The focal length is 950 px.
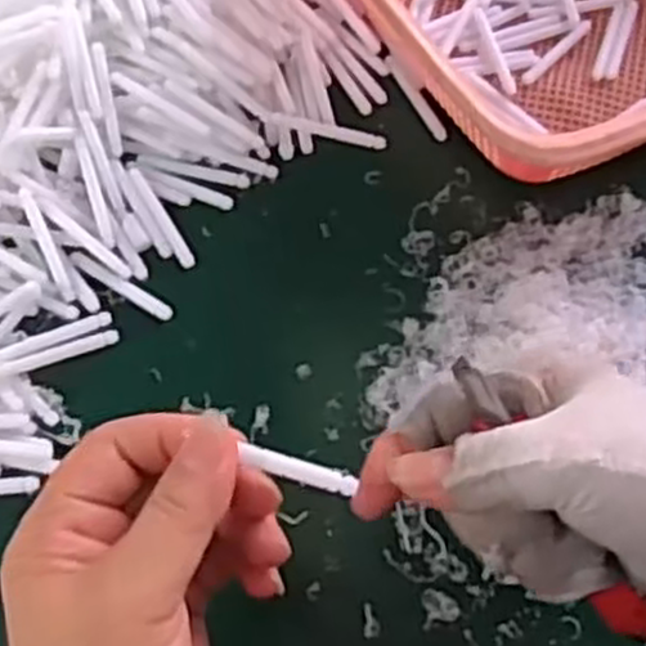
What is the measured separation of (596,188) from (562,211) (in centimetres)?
2.1

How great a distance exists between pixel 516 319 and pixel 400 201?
0.087m

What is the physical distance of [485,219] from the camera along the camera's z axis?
0.453 metres

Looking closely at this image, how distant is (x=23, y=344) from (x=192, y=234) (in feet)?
0.295

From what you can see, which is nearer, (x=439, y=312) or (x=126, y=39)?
(x=439, y=312)

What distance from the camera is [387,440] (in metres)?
0.337

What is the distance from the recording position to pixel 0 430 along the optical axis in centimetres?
42.6

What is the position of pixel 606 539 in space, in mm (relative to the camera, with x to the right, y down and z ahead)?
(90, 68, 309)

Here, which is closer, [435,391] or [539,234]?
[435,391]

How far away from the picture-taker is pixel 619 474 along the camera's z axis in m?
0.291

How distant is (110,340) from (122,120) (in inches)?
4.44

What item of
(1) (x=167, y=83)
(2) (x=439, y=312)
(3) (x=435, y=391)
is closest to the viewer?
(3) (x=435, y=391)

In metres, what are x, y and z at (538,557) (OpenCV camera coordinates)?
(0.072, 0.077, 0.327)

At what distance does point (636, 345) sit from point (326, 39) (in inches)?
8.83

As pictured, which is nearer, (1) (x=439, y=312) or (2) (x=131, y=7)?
(1) (x=439, y=312)

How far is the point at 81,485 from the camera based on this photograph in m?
0.320

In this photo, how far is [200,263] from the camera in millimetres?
458

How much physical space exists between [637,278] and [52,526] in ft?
0.891

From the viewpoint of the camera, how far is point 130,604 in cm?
29.5

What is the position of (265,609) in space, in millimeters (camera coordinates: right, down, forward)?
(-22, 110, 396)

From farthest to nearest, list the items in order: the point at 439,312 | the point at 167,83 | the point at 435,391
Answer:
the point at 167,83 > the point at 439,312 > the point at 435,391

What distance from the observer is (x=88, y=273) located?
1.490 feet

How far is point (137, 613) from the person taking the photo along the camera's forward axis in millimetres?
295
